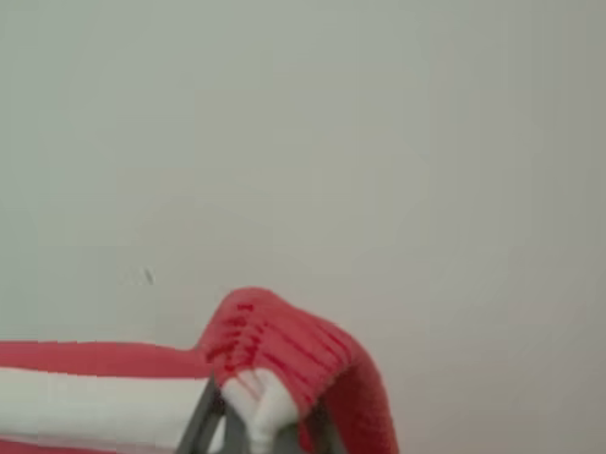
The distance from the camera to the spot at (561, 78) is 23.9 centimetres.
As far as I can tell, the spot at (545, 86) is 24.2 centimetres from the camera.
The depth gap between the spot at (486, 149) and the farther spot at (76, 207) is 12.4 centimetres.
Taking depth into account, the spot at (440, 147) and the spot at (486, 149) are 1.9 centimetres apart.
The distance between the camera and the spot at (440, 147) comes out to 26.6 centimetres.
